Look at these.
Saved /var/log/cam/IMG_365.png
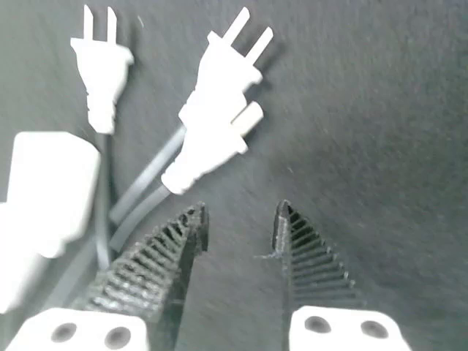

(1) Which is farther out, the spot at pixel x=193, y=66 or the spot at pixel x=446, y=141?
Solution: The spot at pixel x=193, y=66.
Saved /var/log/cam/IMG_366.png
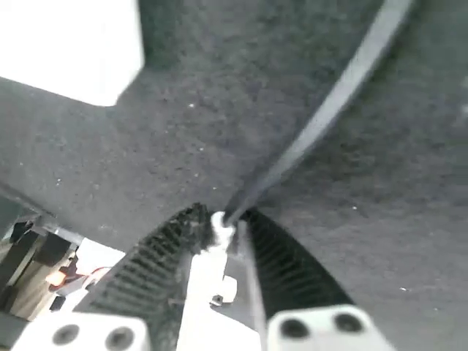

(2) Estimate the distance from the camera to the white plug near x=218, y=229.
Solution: 13.0 centimeters.
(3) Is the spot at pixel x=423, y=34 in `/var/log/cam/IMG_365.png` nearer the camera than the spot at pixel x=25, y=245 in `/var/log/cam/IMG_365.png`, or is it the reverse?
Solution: The spot at pixel x=423, y=34 in `/var/log/cam/IMG_365.png`.
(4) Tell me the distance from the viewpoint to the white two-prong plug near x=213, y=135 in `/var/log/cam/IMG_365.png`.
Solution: 13.9 centimeters.
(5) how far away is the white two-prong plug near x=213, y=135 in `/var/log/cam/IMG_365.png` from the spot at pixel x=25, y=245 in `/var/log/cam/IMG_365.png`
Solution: 11.2 centimeters.
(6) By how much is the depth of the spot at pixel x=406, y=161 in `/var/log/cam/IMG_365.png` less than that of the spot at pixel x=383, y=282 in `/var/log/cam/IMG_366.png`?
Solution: 3.2 centimeters.
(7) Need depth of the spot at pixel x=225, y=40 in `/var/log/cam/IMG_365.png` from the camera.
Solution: 14.0 centimeters.
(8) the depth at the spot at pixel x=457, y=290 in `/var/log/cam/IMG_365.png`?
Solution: 12.5 centimeters.
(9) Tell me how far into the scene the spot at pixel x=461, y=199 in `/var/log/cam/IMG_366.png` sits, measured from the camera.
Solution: 10.3 centimeters.
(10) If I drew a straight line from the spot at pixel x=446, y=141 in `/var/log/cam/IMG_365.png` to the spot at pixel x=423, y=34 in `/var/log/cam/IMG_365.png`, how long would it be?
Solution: 4.0 centimeters.
